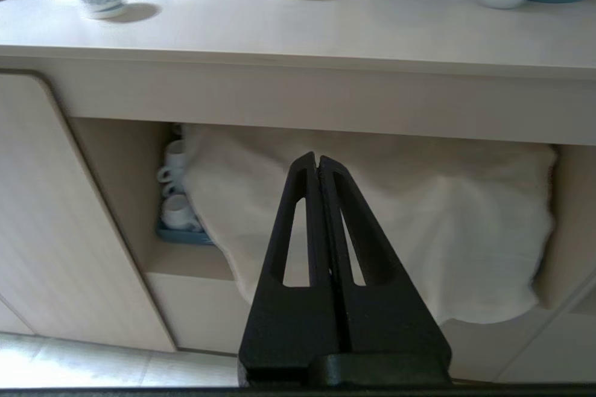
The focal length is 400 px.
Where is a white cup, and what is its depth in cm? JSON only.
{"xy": [179, 219], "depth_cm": 83.4}
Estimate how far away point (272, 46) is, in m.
0.452
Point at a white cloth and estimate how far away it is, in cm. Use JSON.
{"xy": [455, 190], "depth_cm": 69.2}
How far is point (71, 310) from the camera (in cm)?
95.0
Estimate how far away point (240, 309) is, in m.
0.866
